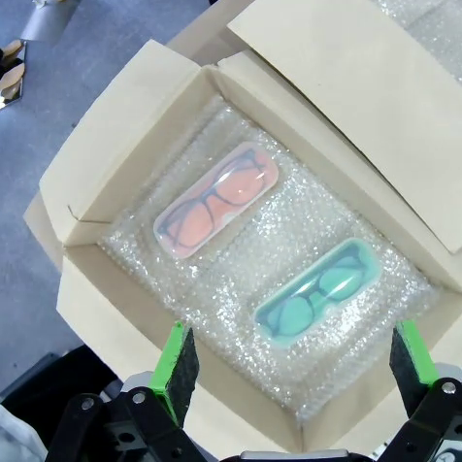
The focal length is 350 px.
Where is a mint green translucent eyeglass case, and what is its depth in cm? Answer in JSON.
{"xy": [315, 292], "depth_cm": 37.9}
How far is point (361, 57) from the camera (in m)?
0.31
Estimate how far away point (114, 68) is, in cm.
135.1
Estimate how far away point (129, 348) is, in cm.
34.5
